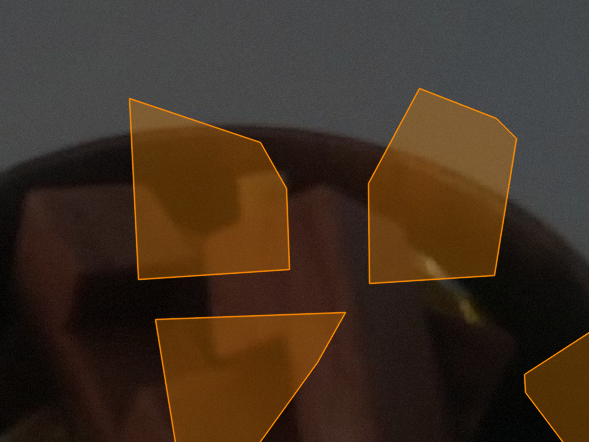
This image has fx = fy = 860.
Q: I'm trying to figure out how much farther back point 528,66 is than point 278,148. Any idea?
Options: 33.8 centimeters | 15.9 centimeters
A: 15.9 centimeters
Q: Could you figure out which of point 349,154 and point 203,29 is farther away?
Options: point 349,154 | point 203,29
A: point 203,29
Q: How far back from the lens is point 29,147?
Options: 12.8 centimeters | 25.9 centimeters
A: 25.9 centimeters
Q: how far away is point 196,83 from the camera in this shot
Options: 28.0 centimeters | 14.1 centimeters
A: 28.0 centimeters
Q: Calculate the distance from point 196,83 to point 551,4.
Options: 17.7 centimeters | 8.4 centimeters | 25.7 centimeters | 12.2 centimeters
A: 12.2 centimeters
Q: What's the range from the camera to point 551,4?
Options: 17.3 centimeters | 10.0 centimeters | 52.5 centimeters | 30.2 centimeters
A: 30.2 centimeters
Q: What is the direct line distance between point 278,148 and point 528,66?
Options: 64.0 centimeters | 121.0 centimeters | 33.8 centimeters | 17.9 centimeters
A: 17.9 centimeters
